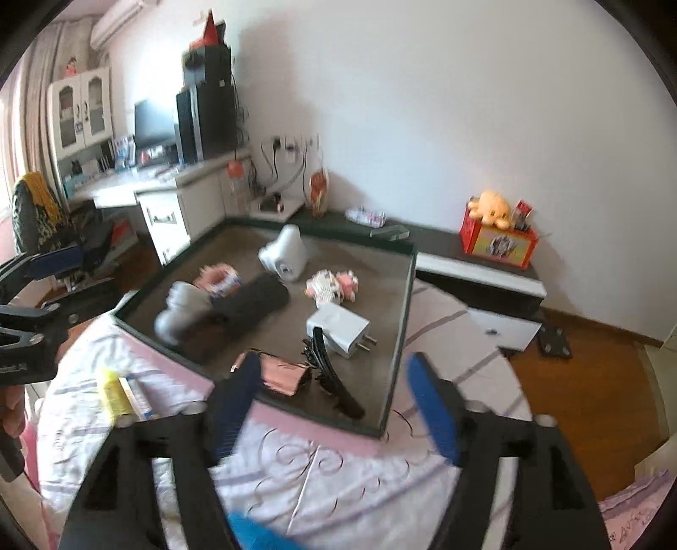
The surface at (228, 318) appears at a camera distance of 25.2cm.
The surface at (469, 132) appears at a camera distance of 84.6cm.
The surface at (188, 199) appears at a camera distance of 86.8cm.
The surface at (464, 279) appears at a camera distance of 87.4cm.
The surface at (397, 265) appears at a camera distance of 32.2cm.
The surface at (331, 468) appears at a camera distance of 16.1cm.
